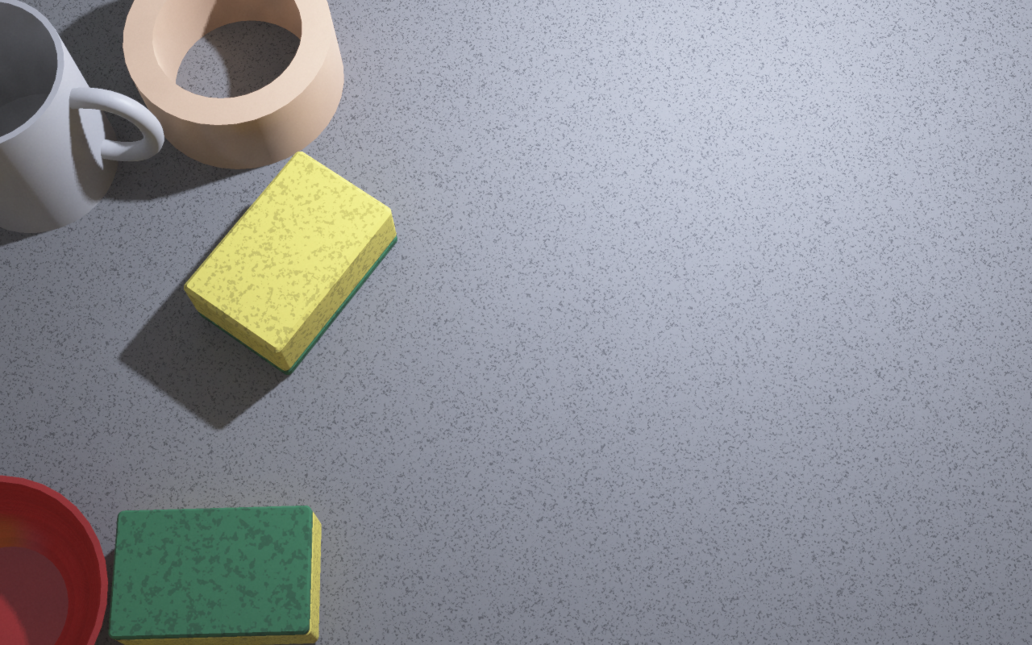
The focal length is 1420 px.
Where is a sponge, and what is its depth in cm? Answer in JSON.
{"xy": [216, 576], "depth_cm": 63.4}
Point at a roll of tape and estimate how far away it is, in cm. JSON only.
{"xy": [245, 118], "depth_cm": 69.9}
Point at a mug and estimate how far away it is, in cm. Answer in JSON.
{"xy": [64, 131], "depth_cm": 67.6}
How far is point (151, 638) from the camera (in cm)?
62.7
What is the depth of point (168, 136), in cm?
73.8
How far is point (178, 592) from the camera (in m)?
0.631
